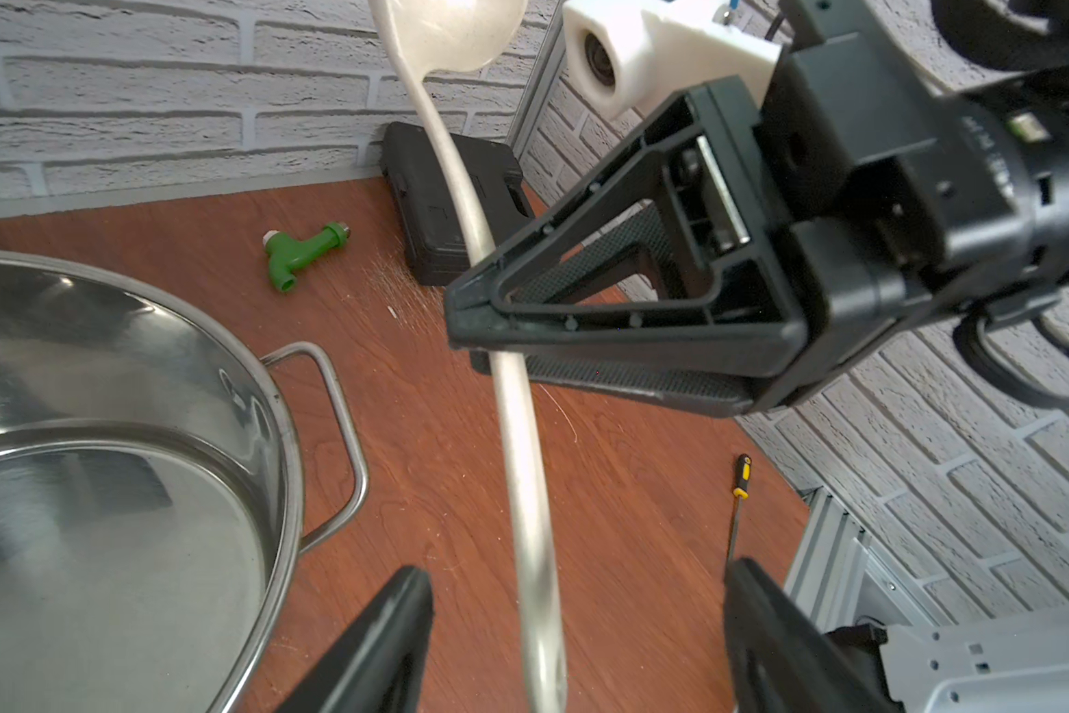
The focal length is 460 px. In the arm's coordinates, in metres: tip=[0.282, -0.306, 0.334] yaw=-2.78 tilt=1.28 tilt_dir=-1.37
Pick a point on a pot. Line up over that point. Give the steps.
Pot: pixel (118, 468)
Where the gripper would land: (537, 600)
Offset right in the image ≈ -0.187 m
Offset up in the image ≈ 0.117 m
Image right, in the arm's axes = (cos(yaw), sin(yaw)) = (cos(-2.78), sin(-2.78)) = (-0.935, -0.354)
Image up, in the arm's axes = (-sin(yaw), cos(yaw)) = (0.354, -0.935)
Move = offset right × image right + offset up × image up = -0.187 × (-0.935, -0.354) + 0.117 × (0.354, -0.935) = (0.216, -0.043) m
Goal = tip + move = (0.282, -0.306) + (0.216, -0.043) = (0.498, -0.349) m
Length of the move = √(0.216² + (-0.043)²) = 0.220 m
Already lined up (within 0.02 m)? 0.220 ≥ 0.02, so no
